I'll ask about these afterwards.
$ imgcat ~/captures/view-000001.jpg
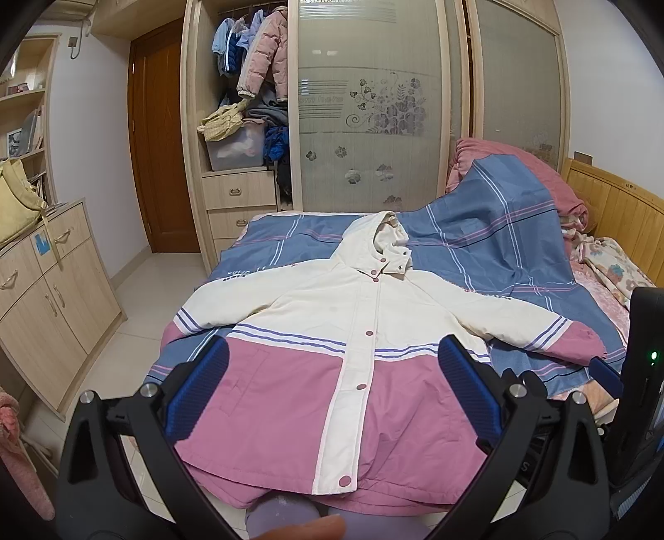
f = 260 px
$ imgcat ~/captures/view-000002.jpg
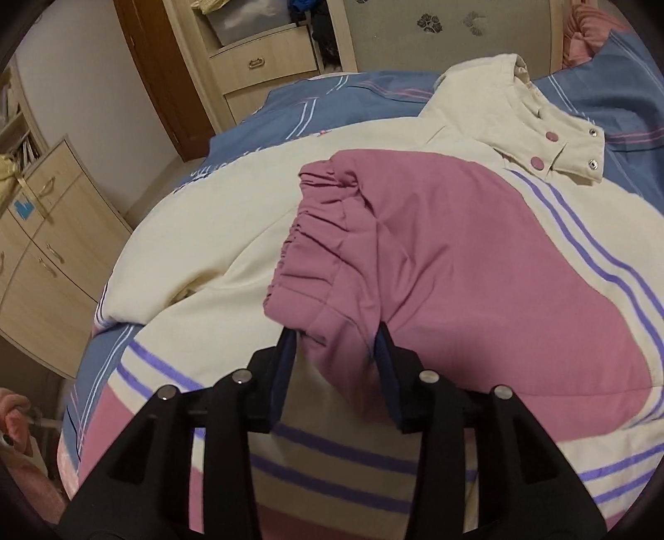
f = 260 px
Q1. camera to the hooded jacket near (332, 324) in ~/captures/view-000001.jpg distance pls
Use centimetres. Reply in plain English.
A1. Around 52.0 cm.

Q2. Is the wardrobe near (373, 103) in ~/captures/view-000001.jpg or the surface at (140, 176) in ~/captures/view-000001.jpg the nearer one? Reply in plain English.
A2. The wardrobe near (373, 103) in ~/captures/view-000001.jpg, it seems.

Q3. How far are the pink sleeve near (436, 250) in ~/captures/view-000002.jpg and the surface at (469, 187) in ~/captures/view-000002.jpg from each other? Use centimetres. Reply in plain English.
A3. Best guess: 5.5 cm.

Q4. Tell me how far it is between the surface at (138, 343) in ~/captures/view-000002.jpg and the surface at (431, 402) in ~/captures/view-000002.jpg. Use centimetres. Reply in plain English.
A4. Roughly 17.4 cm in a straight line.

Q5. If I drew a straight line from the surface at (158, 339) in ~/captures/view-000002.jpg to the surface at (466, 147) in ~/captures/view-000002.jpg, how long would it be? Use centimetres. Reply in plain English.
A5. Roughly 28.8 cm in a straight line.

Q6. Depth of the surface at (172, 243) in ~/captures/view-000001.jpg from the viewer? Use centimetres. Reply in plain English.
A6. Around 188.2 cm.

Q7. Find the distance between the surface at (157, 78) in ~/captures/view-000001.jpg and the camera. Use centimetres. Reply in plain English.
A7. Close to 118.6 cm.

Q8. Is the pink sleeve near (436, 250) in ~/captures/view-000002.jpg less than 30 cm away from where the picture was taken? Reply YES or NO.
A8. YES

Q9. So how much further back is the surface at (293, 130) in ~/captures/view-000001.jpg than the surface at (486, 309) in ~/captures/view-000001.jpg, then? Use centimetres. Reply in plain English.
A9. 58.7 cm.

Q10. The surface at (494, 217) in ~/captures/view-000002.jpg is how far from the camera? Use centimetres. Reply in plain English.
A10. 12.9 cm, roughly.

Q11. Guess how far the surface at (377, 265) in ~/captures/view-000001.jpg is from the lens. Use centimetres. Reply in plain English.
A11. I'd say 67.3 cm.

